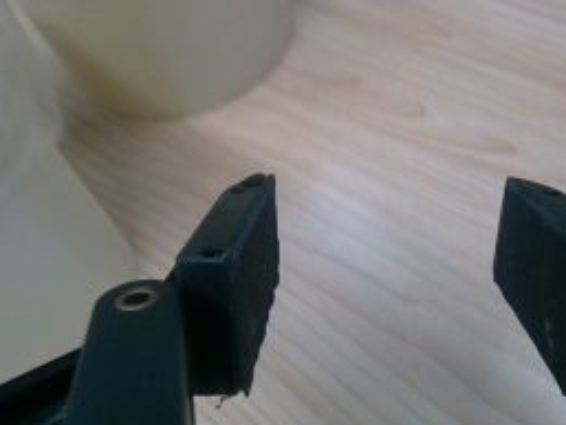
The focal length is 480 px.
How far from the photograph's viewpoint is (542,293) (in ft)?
0.251

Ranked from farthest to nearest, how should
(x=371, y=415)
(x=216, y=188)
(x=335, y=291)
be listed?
(x=216, y=188)
(x=335, y=291)
(x=371, y=415)

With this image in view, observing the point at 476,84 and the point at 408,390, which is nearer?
the point at 408,390

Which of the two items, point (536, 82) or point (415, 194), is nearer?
point (415, 194)

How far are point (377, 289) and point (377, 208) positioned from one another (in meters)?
0.040

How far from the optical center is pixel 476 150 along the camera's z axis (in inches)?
8.86

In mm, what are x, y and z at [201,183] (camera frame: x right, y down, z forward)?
(-39, -14, 240)

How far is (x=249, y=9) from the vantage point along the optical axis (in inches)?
9.28

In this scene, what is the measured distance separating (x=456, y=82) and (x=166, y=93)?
6.09 inches

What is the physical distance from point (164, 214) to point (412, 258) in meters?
0.117

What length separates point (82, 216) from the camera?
18.3 cm

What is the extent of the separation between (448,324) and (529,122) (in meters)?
0.118

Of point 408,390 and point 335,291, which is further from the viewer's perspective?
point 335,291

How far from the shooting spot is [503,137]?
0.227 meters

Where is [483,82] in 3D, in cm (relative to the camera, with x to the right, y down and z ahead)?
(11.0, -7.1, 24.8)

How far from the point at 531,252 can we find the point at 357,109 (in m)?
0.182

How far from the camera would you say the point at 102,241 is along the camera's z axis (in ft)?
0.641

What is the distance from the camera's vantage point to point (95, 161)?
258 mm

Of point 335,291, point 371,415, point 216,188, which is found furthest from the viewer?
point 216,188

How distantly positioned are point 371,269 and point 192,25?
137 mm

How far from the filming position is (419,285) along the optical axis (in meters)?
0.195

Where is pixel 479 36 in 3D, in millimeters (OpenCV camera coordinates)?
(116, -105, 268)

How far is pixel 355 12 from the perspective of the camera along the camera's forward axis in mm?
296
